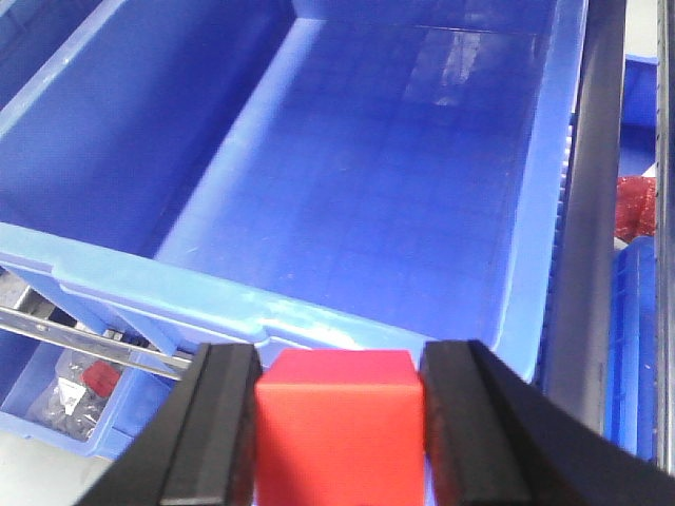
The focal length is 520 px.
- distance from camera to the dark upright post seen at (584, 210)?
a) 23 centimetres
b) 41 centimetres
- b
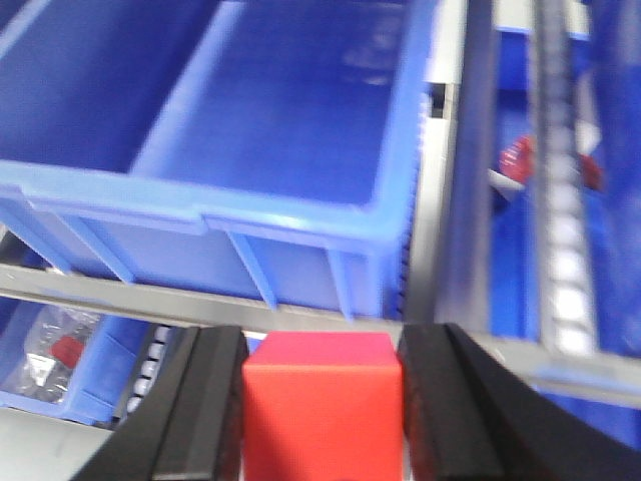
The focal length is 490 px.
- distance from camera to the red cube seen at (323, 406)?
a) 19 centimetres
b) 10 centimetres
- b
